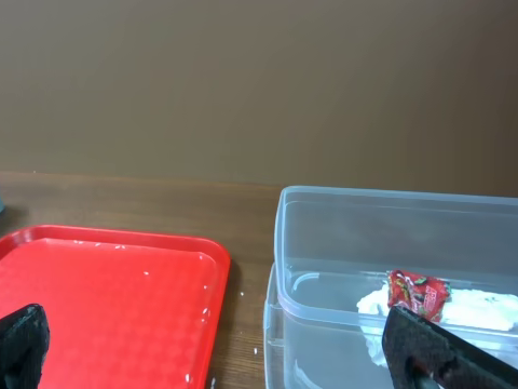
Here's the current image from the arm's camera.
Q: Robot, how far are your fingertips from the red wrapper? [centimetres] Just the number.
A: 30.9
